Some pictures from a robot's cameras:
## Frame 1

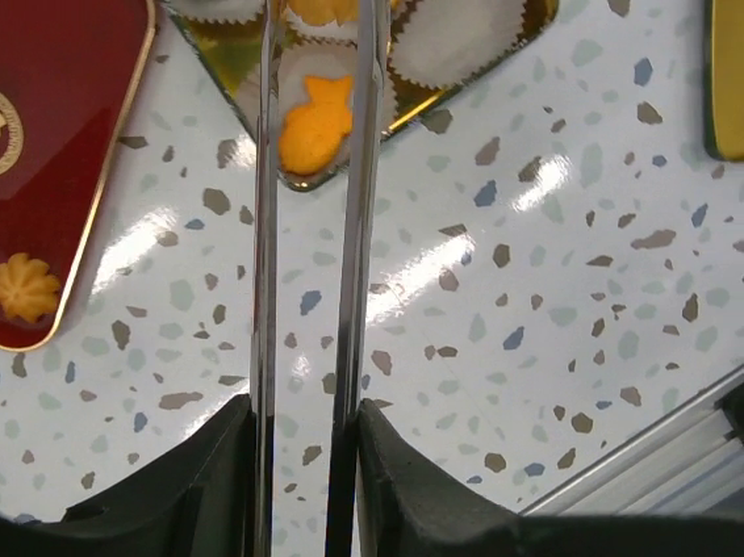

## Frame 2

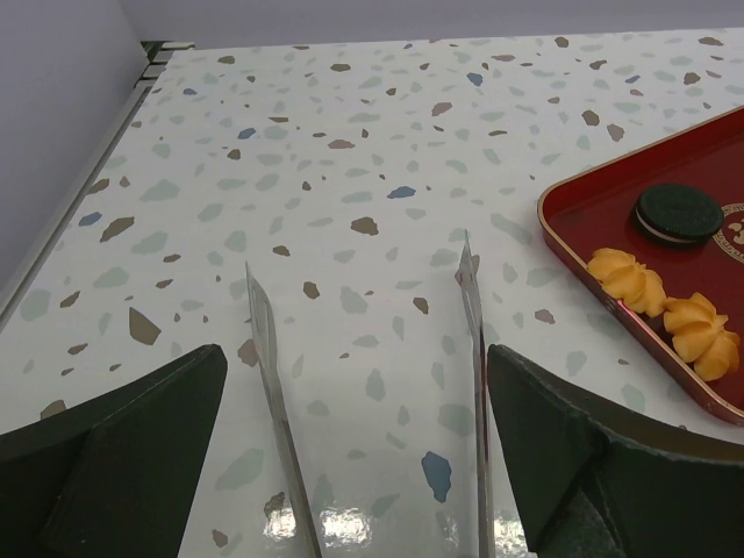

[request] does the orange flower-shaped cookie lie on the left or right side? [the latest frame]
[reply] right
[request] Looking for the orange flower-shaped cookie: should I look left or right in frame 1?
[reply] left
